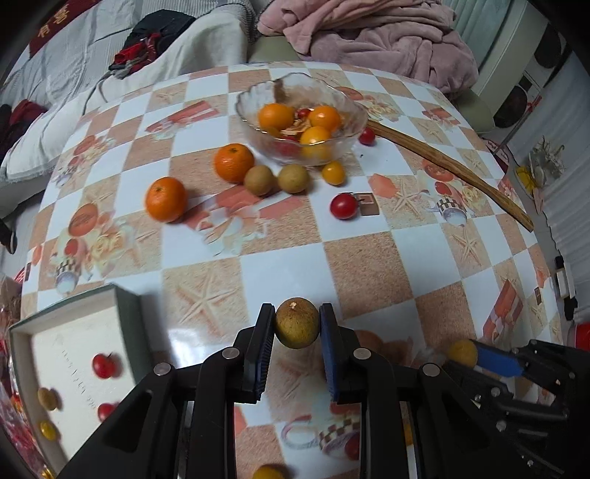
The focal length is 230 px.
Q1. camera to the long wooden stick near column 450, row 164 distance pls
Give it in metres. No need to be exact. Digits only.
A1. 0.24

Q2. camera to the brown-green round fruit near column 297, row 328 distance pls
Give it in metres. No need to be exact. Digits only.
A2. 0.10

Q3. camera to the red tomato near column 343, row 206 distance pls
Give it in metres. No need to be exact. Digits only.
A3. 0.18

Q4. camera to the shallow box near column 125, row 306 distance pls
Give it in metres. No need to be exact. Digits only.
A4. 0.12

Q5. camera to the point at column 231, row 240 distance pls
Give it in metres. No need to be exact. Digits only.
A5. 0.18

